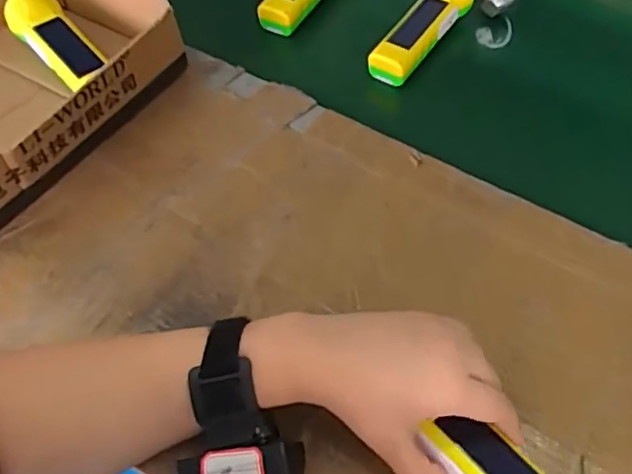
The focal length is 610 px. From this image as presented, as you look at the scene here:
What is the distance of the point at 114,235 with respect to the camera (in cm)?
51.3

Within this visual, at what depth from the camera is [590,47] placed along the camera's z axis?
0.763 metres

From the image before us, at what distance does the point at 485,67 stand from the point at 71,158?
0.545m

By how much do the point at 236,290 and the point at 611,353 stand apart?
27.8cm

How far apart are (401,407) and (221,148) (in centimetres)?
31.5

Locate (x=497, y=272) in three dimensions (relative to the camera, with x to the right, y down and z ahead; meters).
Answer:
(0.143, 0.027, 0.470)

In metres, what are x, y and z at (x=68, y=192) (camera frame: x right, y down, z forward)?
(-0.213, -0.040, 0.545)

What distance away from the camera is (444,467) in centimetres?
35.7

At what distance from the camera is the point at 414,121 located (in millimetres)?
887

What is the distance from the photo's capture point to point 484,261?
0.476 m

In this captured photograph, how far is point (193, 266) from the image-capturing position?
19.03 inches

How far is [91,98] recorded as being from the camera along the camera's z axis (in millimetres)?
523

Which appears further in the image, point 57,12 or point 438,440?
point 57,12

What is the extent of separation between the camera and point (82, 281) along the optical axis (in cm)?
48.7

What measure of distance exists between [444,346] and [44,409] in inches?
9.28

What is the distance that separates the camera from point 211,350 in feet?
1.200

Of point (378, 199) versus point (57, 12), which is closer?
point (378, 199)

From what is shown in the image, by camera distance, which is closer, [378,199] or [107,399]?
[107,399]

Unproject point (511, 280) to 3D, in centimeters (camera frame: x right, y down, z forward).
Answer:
(15.3, 3.4, 46.6)

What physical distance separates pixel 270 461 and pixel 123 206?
268mm

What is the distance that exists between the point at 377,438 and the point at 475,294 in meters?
0.153

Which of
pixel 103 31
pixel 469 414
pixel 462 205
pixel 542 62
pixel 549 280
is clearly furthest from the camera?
pixel 542 62

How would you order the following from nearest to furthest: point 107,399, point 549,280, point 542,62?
point 107,399 < point 549,280 < point 542,62
